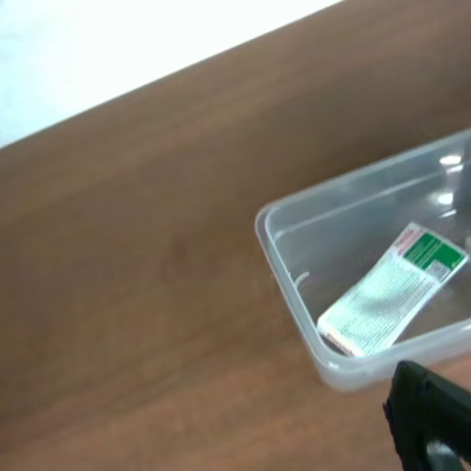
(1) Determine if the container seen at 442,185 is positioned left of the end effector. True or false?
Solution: false
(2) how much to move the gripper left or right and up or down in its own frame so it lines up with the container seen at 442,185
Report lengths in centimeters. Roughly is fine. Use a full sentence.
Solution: In the tool frame, pointing the fingers straight at the container seen at 442,185 calls for a shift of 21 centimetres to the right and 4 centimetres down.
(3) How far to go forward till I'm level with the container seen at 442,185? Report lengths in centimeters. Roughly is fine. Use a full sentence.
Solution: Moving straight along its axis, the tool tip reaches the level of the container seen at 442,185 after 26 centimetres.
